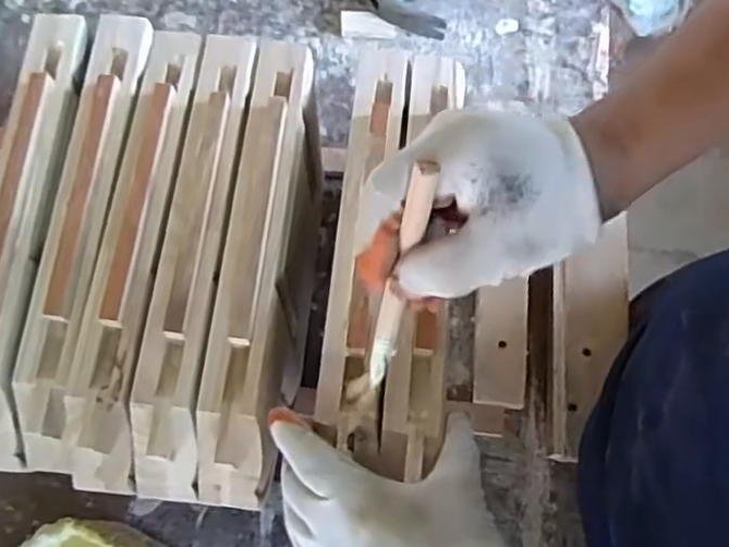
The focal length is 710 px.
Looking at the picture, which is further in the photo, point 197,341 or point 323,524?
point 197,341

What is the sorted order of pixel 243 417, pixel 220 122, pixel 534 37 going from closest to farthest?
pixel 243 417
pixel 220 122
pixel 534 37

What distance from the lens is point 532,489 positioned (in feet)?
1.956

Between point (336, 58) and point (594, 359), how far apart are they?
39.7 centimetres

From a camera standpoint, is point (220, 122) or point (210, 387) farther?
point (220, 122)

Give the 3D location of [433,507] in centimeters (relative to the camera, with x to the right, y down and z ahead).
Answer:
(3.5, 12.0, 36.5)

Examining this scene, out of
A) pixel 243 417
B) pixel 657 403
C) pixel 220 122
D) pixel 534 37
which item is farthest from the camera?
pixel 534 37

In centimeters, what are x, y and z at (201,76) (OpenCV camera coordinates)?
(-11.7, -14.1, 50.7)

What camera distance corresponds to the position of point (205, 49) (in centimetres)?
51.4

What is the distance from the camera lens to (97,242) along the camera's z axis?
0.467 m

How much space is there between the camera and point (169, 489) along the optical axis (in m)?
0.446

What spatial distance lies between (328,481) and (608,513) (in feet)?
0.548

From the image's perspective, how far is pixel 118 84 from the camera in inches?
19.33

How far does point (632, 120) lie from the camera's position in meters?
0.326

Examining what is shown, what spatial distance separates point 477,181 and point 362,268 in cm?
6.8

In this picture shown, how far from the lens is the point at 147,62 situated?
0.511 metres

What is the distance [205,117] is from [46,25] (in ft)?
0.478

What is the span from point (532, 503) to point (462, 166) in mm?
382

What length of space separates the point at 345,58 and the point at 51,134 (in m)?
0.346

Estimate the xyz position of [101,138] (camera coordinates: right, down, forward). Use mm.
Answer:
(-179, -92, 484)

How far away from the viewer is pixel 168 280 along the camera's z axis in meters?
0.444

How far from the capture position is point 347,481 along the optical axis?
14.43 inches

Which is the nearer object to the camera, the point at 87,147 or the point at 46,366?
the point at 46,366
